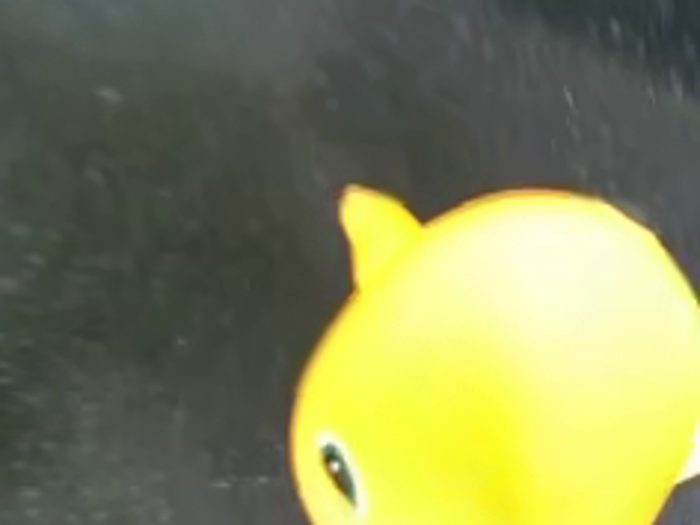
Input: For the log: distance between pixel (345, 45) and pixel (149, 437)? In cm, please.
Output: 13.1cm.
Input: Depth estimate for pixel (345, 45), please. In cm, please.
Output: 29.6cm.
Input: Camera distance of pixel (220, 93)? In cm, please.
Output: 29.6cm.
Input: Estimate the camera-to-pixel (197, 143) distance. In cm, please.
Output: 29.2cm.
